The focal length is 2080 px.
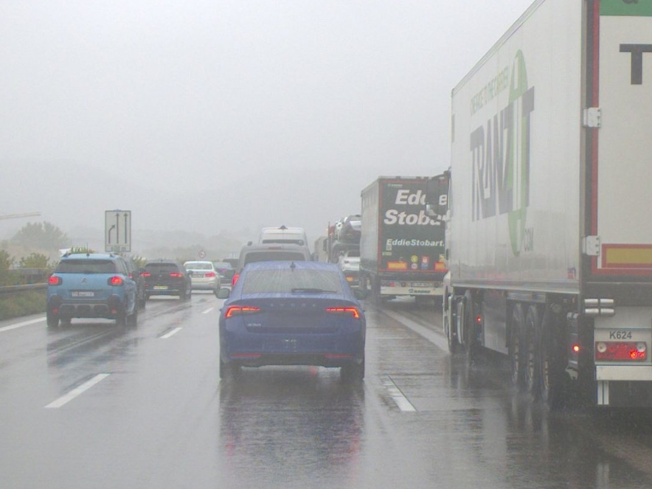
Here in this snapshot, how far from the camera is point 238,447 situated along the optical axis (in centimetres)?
2404

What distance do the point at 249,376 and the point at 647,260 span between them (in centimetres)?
810

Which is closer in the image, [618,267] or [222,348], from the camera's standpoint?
[618,267]

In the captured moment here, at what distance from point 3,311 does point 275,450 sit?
74.4ft

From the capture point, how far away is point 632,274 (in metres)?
16.9

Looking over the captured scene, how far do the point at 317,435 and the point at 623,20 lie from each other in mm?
8496

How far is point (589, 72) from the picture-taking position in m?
17.0

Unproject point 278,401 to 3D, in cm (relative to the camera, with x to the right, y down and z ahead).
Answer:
(-55, 180, 2409)

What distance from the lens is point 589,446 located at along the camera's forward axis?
17.0m

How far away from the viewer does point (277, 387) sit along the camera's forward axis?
24.0 m

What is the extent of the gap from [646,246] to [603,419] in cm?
144

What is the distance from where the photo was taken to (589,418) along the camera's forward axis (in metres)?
17.0

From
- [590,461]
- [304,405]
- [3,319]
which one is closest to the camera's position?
[590,461]

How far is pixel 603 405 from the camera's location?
17.0m

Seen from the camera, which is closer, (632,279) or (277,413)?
(632,279)

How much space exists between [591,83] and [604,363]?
2266 millimetres

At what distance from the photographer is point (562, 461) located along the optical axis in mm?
16858

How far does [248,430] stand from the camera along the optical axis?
24.0 m

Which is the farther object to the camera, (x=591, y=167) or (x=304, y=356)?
(x=304, y=356)

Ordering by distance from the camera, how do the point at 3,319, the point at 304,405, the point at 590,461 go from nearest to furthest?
the point at 590,461, the point at 304,405, the point at 3,319

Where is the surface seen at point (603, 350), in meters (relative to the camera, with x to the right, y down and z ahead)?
(2.27, 0.86, 17.03)

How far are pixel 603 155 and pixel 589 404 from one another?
202cm

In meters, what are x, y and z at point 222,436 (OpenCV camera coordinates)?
(-1.19, 2.20, 23.96)
